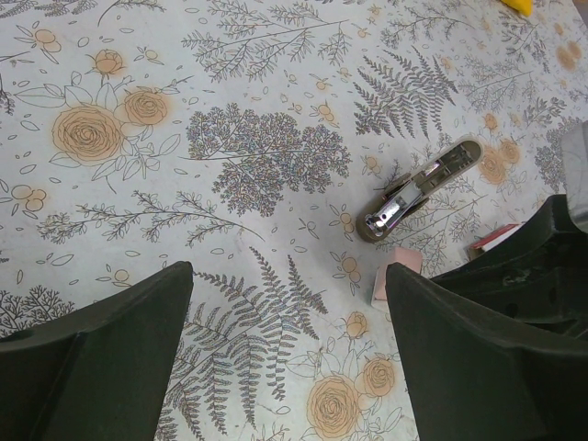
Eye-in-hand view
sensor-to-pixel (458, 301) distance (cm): 10.0
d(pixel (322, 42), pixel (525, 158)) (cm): 26.4
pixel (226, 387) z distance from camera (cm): 21.4
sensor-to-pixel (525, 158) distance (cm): 39.9
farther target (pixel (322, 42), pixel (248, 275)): pixel (322, 42)
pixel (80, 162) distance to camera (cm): 21.6
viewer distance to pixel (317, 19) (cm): 32.9
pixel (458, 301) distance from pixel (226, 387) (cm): 16.2
